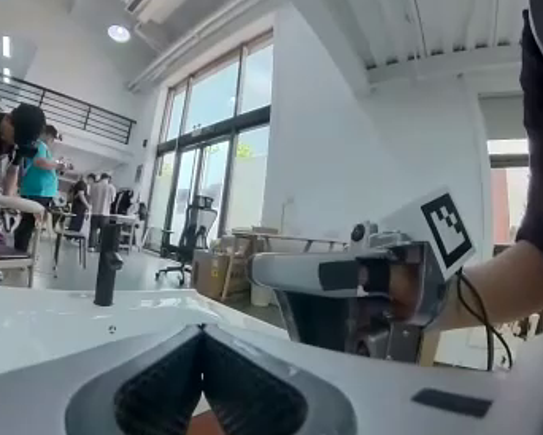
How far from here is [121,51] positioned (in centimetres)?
476.8

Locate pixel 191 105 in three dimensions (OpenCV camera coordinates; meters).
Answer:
(-1.654, -2.494, 4.776)

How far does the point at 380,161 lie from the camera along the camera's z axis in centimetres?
240.4

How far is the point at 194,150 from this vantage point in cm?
445.6

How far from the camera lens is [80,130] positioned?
13.642 feet

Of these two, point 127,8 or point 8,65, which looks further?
point 8,65

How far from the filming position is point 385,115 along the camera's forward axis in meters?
2.397

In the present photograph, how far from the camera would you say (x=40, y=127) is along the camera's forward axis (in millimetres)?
750

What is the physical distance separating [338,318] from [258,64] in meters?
4.607

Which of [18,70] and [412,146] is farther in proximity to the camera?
[18,70]

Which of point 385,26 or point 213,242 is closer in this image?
point 385,26

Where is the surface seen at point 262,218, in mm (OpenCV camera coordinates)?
(-104, 10, 3038)

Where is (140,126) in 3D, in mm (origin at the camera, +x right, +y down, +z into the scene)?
(-3235, -2390, 5261)

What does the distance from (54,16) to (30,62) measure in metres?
1.362

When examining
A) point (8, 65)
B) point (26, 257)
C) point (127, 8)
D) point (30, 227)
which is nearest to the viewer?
point (26, 257)

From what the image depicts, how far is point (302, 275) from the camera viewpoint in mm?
185

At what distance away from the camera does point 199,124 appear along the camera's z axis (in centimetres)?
450.3

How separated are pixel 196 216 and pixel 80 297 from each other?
2581 mm

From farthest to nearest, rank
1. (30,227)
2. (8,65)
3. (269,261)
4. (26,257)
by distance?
1. (8,65)
2. (30,227)
3. (26,257)
4. (269,261)

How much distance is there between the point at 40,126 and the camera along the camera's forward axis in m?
0.744

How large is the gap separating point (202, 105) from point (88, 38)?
150.59 inches

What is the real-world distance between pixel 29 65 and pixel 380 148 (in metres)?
7.561

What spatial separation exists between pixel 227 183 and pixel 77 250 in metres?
2.857
